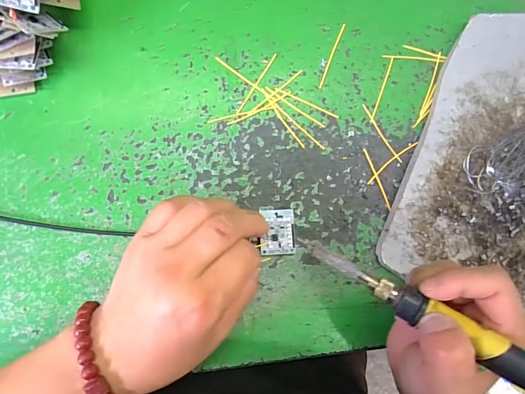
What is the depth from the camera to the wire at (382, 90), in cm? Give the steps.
Edge pixels: (387, 55), (373, 118)
Actual size parallel to the image plane ≈ 4.9 cm
Size in pixels = √((387 − 373)² + (118 − 55)²) = 65 px
Focal length ≈ 350 px
Distance = focal length × actual size / size in pixels = 350 × 4.9 / 65 = 26.4 cm
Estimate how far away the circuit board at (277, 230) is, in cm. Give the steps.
Edge pixels: (277, 209), (277, 255)
Actual size parallel to the image plane ≈ 3.3 cm
Size in pixels = 255 − 209 = 46 px
Distance = focal length × actual size / size in pixels = 350 × 3.3 / 46 = 25.1 cm
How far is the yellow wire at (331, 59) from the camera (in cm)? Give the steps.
Edge pixels: (343, 23), (319, 88)
Actual size parallel to the image plane ≈ 5.3 cm
Size in pixels = √((343 − 319)² + (88 − 23)²) = 69 px
Distance = focal length × actual size / size in pixels = 350 × 5.3 / 69 = 26.9 cm
